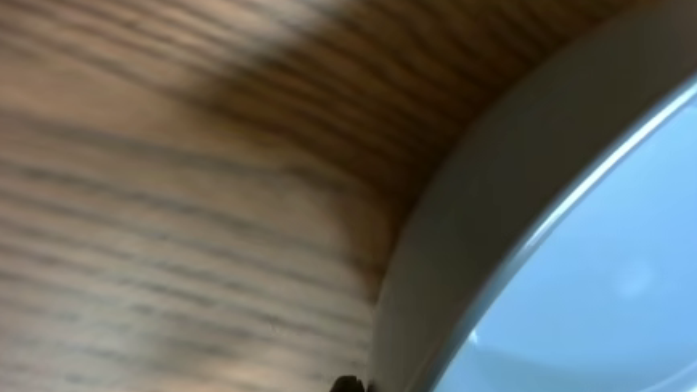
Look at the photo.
- Depth reading at point 199,84?
- Looks like 4.2 inches.
- So how far away from us is point 431,121 in this picture?
- 4.7 inches, roughly.
- Could you figure out which of point 32,179 and point 257,371 is farther away?
- Point 257,371 is deeper.
- Camera-to-point 603,245 range?
- Roughly 4.9 inches from the viewpoint.
- Estimate how far from the lens point 410,145 is.
- It's 4.8 inches away.
- Range to point 232,281?
- Somewhere near 4.9 inches.
- In three-dimensional space, how far apart are point 199,84 and point 32,179?
- It's about 1.5 inches.
